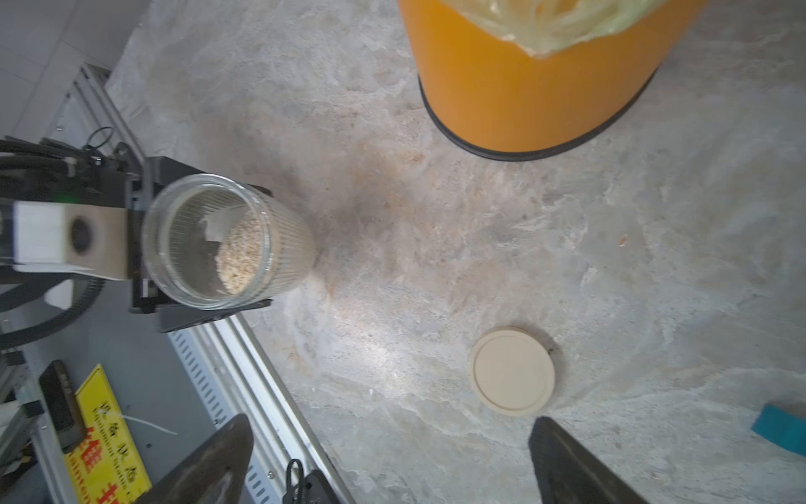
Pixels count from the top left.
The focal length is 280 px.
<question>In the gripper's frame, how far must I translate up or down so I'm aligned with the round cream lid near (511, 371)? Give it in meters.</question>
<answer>down: 0.132</answer>
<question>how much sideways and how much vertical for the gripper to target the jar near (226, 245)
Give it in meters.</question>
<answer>left: 0.127 and up: 0.005</answer>
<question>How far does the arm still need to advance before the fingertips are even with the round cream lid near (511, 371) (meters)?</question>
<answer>0.152</answer>
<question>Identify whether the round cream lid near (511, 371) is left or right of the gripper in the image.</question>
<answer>right</answer>
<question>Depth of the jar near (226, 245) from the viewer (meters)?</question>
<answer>0.215</answer>
